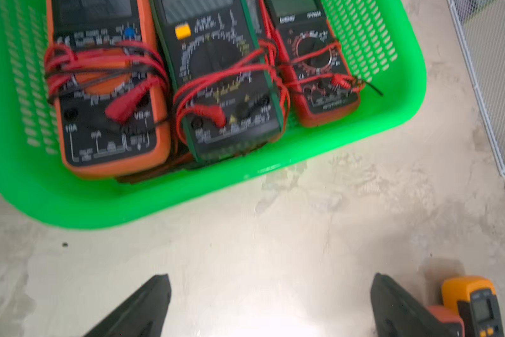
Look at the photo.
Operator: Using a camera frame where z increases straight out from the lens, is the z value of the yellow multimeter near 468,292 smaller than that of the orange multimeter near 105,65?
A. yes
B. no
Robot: B.
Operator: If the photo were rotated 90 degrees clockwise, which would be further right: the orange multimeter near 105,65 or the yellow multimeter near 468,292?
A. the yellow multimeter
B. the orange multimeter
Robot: B.
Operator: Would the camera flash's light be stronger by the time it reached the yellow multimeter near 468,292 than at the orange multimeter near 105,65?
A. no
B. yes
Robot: A.
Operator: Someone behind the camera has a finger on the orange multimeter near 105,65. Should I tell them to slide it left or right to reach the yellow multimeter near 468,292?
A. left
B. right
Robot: B.
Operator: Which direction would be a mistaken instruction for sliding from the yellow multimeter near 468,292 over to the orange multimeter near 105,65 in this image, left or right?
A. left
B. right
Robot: B.
